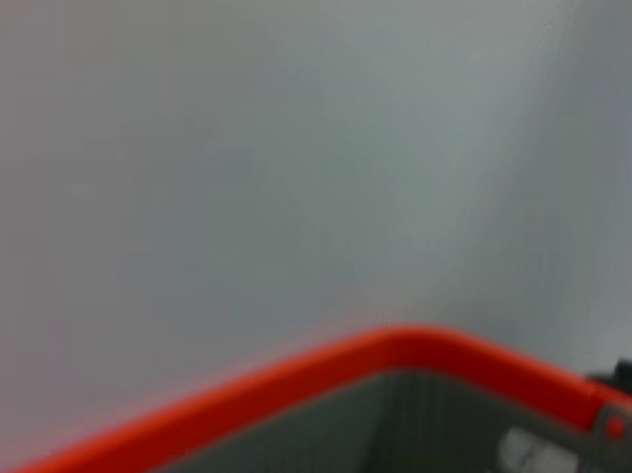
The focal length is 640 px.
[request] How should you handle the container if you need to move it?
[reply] Grip it firmly by its rim and keep it level so that nothing inside spills out.
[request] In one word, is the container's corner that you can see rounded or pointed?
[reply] Rounded
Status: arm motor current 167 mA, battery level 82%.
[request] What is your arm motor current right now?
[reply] My arm motor current is 167 mA.
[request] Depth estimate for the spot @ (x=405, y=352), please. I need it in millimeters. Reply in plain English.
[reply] The distance from the camera to the spot @ (x=405, y=352) is 376 millimetres.
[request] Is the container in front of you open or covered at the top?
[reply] Open at the top
